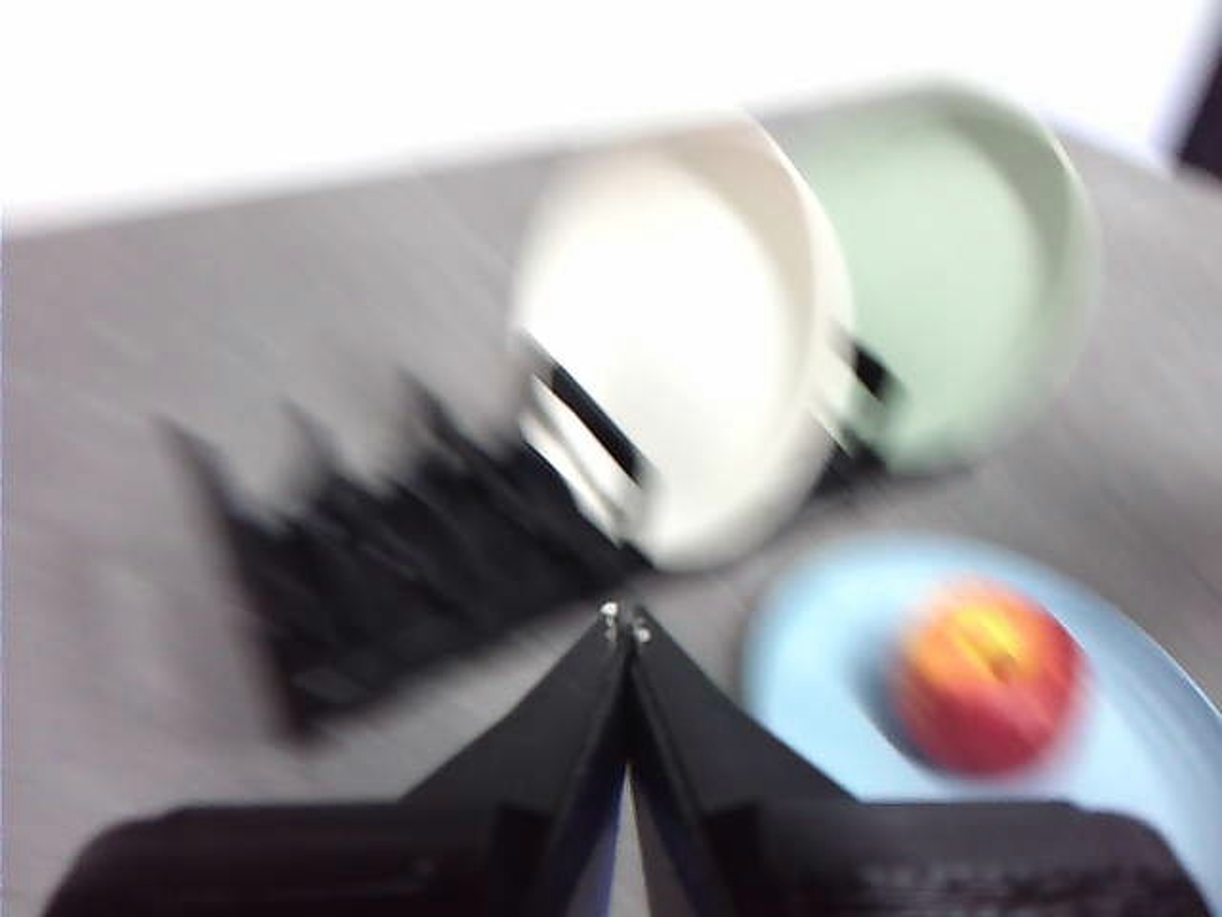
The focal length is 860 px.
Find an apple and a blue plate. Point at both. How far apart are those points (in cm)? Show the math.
Apple: pixel (986, 688), depth ≈ 33.2 cm
Blue plate: pixel (1138, 753), depth ≈ 37.9 cm
Difference across the image ≈ 9.5 cm
Depth difference = 37.9 − 33.2 = 4.7 cm
Straight-line distance = √(difference across the image² + depth difference²) = √(9.5² + 4.7²) = 10.6 cm
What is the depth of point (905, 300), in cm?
50.7
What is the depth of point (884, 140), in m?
0.515
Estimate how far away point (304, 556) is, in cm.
41.1
